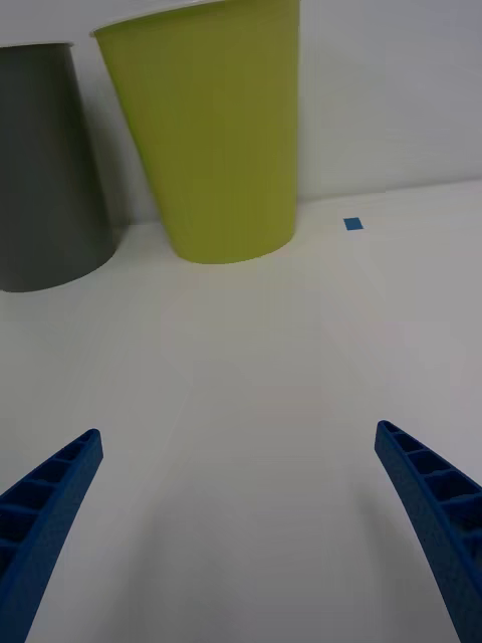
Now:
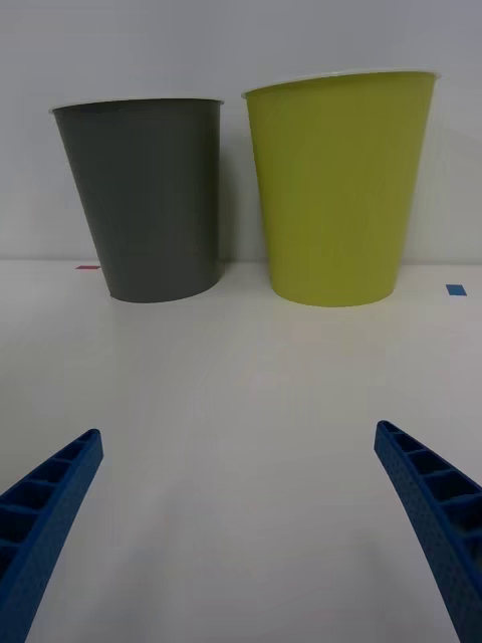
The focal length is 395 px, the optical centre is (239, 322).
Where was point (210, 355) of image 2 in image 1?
[114, 340]
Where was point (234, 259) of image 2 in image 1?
[130, 221]
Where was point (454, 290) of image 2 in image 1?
[352, 224]
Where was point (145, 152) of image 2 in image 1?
out of view
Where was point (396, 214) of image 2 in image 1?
[283, 156]
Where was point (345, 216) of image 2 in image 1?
[231, 166]
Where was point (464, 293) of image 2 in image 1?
[361, 227]
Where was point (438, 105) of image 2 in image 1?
[311, 27]
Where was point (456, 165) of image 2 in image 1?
[338, 91]
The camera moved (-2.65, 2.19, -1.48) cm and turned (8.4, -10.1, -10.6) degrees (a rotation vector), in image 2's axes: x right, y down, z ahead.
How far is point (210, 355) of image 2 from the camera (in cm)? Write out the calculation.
Same point in image 1: (114, 340)
Lens distortion: small
With the camera's turn undone = (114, 340) rotated by (-8.4, 10.1, 10.6) degrees = (179, 380)
Shift in x = 179 - 210 = -31 px
Pixels from centre = 179 - 239 = -60 px
Depth = (focal length * move right - pixels from centre * move ahead) / shift = (395 * (-2.65) - (-60) * (-1.48)) / (-31) = (-1046.75 - 88.8) / (-31) = -1135.55 / (-31) = 36.6 cm
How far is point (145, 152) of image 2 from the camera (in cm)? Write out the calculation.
Same point in image 1: out of view, so can't triangulate
Estimated depth ≈ 41.8 cm
